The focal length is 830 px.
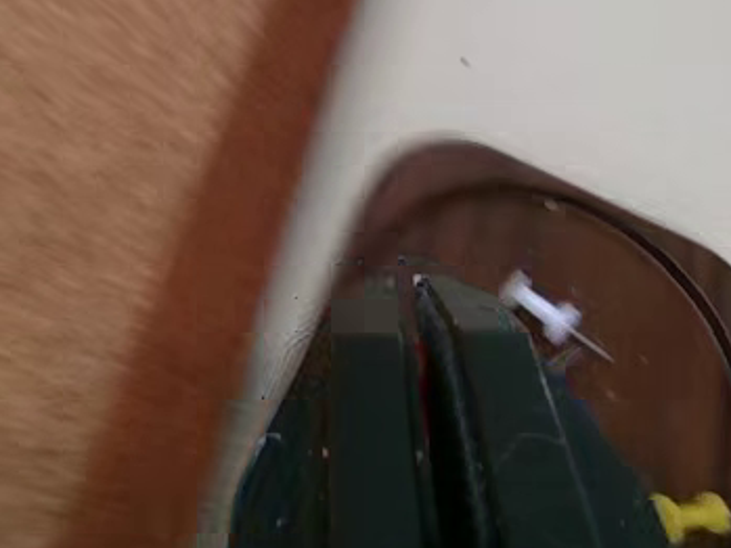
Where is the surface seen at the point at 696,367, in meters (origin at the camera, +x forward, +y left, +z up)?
(0.164, -0.064, -0.018)

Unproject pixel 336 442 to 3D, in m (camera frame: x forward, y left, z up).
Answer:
(0.067, 0.002, -0.013)

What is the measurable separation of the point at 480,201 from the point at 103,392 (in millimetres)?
81

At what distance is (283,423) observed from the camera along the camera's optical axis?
0.073 m

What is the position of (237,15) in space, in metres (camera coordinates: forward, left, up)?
(0.162, 0.026, 0.052)

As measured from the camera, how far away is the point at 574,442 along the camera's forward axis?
6.9cm

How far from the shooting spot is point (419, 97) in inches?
7.24

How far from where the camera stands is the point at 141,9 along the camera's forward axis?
155mm

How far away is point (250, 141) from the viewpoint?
149mm

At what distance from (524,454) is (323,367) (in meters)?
0.020

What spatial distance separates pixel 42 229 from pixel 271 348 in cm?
4.4

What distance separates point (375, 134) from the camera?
17.6 centimetres

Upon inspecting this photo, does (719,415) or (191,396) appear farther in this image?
(719,415)

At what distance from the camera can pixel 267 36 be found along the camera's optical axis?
16.0 centimetres

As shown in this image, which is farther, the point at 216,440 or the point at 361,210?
the point at 361,210

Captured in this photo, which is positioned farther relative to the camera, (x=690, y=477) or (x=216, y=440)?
(x=690, y=477)

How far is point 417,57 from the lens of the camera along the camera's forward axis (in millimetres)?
189

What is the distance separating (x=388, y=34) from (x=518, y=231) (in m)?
0.058

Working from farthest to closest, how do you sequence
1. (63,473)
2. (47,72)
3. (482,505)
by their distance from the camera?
1. (47,72)
2. (63,473)
3. (482,505)

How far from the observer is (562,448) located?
6.8 centimetres

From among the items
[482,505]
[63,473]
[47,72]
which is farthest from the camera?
[47,72]

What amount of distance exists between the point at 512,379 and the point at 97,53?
11.0 centimetres
